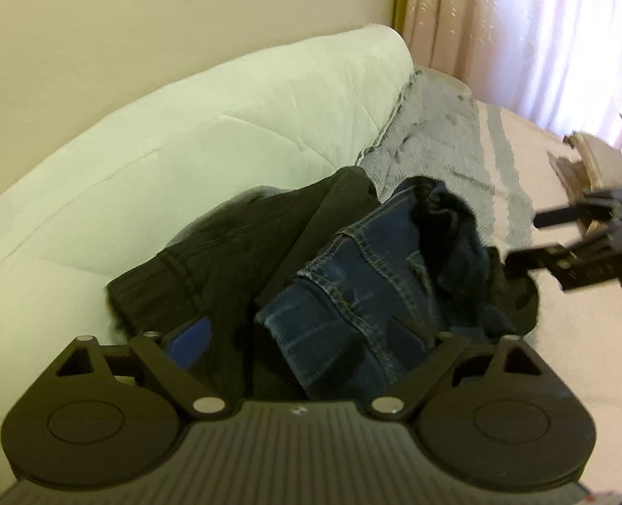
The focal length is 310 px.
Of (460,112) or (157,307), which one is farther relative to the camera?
(460,112)

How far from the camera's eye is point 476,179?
0.556 metres

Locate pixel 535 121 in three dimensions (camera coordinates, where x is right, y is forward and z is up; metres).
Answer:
(1.278, 1.251, 0.745)

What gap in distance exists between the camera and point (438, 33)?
1193 millimetres

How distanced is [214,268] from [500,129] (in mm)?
998

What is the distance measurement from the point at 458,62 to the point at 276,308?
5.651ft

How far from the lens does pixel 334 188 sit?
0.957 ft

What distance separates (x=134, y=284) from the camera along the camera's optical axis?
155 millimetres

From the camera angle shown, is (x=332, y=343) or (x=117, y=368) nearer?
(x=117, y=368)

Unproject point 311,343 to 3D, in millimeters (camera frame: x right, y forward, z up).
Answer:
(0, 165, -51)

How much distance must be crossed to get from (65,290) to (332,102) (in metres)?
0.400

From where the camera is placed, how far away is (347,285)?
0.186 meters

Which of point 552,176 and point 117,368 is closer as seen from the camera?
point 117,368

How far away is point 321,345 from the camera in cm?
16.6

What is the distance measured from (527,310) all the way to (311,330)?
34.6cm

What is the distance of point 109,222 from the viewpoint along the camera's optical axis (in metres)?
0.167

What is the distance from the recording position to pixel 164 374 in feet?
0.232
